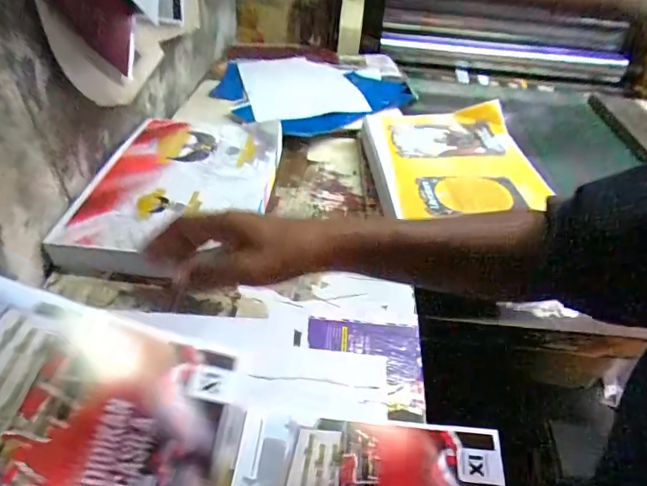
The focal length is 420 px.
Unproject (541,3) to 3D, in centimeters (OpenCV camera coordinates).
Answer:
(100.3, -110.2, 194.9)

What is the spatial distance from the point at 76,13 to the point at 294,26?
4.157 feet

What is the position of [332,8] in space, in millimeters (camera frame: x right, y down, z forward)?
(35, -902, 1630)

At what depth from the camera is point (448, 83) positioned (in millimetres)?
1908

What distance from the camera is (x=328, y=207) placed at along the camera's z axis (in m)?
0.908

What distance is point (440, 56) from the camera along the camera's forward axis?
2027mm

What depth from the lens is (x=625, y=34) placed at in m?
1.812

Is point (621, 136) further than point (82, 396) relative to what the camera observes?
Yes

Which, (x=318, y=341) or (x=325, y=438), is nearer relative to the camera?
(x=325, y=438)

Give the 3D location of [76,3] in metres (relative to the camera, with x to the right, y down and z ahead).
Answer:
(-0.403, -0.390, 0.689)

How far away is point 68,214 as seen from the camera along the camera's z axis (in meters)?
0.758

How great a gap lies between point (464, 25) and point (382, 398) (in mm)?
1996

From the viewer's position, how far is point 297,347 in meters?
0.644

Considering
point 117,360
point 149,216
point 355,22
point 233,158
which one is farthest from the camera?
point 355,22

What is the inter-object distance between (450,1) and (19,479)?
2.215m

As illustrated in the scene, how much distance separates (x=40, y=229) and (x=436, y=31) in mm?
1948

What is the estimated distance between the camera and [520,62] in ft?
6.464

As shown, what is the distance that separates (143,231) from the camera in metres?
0.723

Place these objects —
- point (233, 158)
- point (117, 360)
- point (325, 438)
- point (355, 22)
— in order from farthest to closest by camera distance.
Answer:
point (355, 22) > point (233, 158) > point (325, 438) > point (117, 360)

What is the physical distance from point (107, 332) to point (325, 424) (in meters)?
0.288

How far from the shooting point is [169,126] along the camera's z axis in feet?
3.186

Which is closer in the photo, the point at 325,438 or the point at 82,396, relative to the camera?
the point at 82,396

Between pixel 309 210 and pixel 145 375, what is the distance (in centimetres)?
51.5
